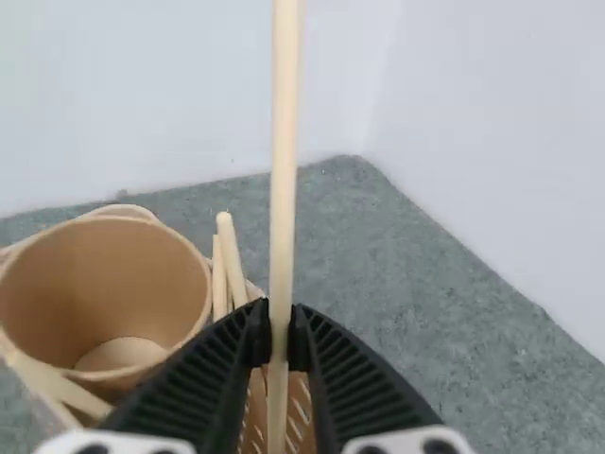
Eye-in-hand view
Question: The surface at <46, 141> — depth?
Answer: Approximately 41.0 cm

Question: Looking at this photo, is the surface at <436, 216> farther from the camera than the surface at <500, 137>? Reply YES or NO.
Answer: YES

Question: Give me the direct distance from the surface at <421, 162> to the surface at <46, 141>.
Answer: Approximately 42.0 cm

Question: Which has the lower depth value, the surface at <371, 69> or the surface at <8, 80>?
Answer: The surface at <8, 80>

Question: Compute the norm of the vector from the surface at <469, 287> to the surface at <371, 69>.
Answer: Approximately 29.9 cm

